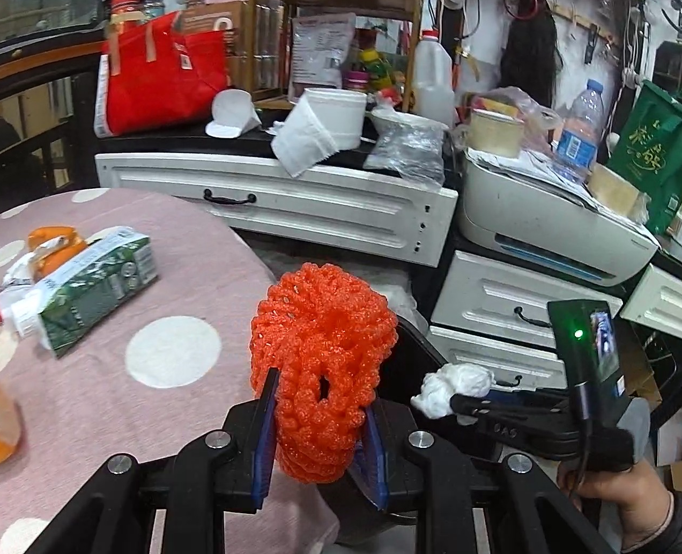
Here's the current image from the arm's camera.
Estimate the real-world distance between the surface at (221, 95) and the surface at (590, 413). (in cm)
approx. 67.8 centimetres
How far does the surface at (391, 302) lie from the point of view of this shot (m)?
approx. 0.621 metres
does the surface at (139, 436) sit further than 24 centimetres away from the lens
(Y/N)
N
